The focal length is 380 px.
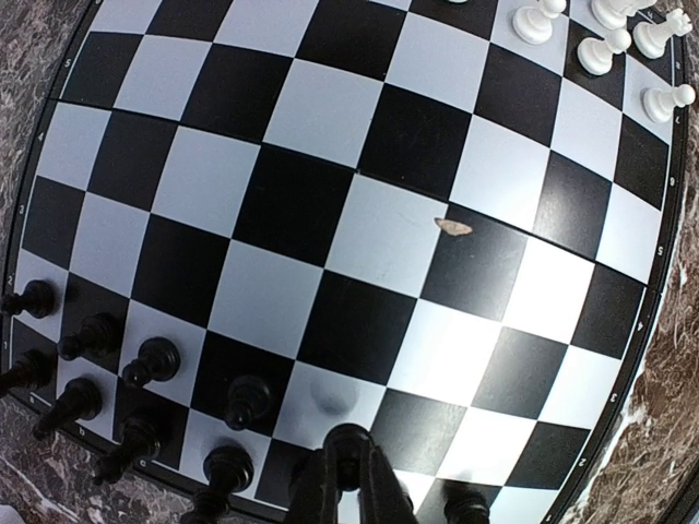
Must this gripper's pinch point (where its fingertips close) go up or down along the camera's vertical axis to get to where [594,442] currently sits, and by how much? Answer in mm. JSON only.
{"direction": "down", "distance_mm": 23}

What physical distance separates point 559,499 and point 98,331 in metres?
0.202

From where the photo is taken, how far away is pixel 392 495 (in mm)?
66

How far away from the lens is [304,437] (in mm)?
121

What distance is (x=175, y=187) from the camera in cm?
11.6

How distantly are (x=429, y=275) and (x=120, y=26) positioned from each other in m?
0.154

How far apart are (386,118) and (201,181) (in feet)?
0.209

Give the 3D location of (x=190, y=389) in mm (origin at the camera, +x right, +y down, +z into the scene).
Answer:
(-53, 44, 121)

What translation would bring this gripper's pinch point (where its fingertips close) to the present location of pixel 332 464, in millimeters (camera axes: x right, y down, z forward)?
(-4, -6, -12)

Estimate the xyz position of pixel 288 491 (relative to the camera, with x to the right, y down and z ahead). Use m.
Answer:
(-0.019, 0.085, 0.121)

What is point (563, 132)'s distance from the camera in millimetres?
114

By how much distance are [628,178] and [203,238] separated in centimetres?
16.1

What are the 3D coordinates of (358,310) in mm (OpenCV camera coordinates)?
(6, 15, 118)

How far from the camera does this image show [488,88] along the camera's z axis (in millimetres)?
113

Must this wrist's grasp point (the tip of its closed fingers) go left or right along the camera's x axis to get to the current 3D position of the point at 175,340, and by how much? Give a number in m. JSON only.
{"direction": "left", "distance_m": 0.060}

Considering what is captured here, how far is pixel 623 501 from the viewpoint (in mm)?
143

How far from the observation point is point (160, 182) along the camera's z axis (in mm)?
116

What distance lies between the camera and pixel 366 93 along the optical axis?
0.373 feet

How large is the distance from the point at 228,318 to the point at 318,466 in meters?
0.059

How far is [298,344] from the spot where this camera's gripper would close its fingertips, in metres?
0.042

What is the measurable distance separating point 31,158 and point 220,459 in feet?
0.470

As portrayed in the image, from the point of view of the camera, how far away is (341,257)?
11.7 cm
